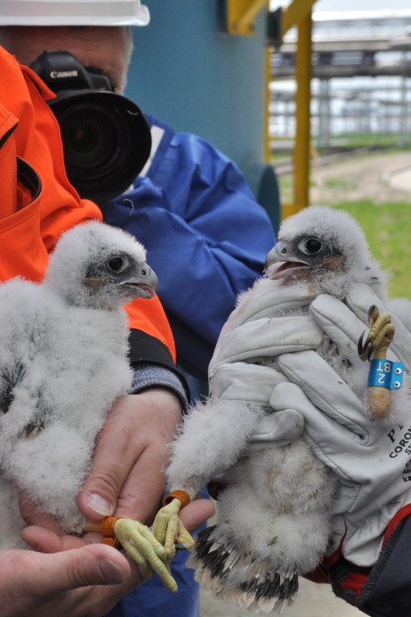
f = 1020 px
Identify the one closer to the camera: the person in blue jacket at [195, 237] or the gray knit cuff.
The gray knit cuff.
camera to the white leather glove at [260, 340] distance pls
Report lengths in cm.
84 centimetres.
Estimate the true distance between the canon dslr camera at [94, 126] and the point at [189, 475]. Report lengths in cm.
45 centimetres.
